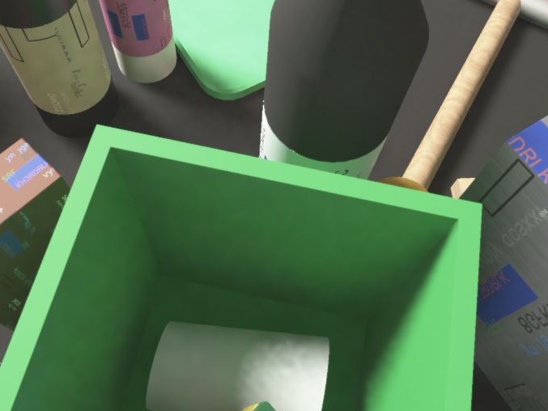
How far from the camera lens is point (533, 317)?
37.1 centimetres

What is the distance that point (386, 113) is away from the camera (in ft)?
1.085

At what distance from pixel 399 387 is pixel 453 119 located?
0.300 meters

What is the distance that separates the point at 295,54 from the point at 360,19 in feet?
0.129

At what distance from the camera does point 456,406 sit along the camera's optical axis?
0.807 feet

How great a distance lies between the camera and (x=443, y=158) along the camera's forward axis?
535 mm

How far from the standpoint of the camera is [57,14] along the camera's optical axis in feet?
1.330

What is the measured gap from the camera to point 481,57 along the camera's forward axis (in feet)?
1.888

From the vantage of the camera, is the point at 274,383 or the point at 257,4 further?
the point at 257,4

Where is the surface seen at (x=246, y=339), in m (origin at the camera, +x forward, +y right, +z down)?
(0.395, -0.019, 0.093)

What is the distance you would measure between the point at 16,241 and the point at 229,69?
315mm

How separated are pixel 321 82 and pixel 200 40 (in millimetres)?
332

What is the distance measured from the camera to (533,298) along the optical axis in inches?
14.20

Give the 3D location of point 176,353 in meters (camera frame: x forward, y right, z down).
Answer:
(0.384, -0.066, 0.100)

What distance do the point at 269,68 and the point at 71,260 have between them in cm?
15.5

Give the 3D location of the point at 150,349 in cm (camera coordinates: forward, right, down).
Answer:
(45.9, -10.0, 11.6)

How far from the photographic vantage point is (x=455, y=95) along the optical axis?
21.87 inches

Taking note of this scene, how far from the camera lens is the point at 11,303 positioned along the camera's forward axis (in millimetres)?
372

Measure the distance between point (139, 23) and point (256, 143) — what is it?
151mm
